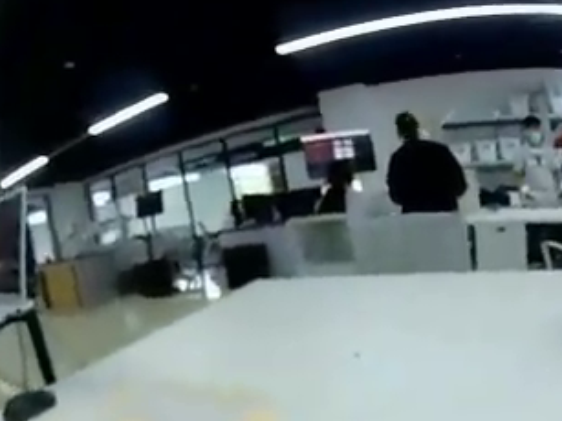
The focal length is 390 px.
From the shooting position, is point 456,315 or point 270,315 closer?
point 456,315

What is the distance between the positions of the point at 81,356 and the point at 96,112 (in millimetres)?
3212

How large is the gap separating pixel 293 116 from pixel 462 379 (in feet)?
18.38

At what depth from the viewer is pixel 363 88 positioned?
571.0 centimetres

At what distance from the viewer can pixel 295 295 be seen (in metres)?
1.06

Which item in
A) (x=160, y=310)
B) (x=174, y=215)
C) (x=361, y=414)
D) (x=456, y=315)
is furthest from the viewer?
(x=174, y=215)

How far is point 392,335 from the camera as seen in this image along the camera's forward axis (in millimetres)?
667

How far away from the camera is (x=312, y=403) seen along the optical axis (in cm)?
45.9

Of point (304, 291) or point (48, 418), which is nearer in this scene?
point (48, 418)

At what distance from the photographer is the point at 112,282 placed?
4.78 metres

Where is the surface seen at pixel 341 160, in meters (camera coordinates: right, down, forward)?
(0.552, -0.462, 3.467)

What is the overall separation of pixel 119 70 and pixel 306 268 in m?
2.97

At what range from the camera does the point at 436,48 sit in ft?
16.33

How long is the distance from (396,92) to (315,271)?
404.8 centimetres

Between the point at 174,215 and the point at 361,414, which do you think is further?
the point at 174,215

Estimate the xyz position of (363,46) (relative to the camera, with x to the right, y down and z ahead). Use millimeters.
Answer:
(1202, -2227, 4860)

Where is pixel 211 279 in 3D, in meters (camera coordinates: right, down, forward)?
(-0.913, 0.904, 4.992)

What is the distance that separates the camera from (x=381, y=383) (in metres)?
0.49

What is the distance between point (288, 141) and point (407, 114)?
333.3 cm

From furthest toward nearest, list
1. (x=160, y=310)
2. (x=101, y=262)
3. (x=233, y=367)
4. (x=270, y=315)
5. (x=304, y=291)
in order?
1. (x=101, y=262)
2. (x=160, y=310)
3. (x=304, y=291)
4. (x=270, y=315)
5. (x=233, y=367)

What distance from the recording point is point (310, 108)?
19.248 feet

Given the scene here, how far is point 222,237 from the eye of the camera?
16.056 feet

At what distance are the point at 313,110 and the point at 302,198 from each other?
1515 millimetres
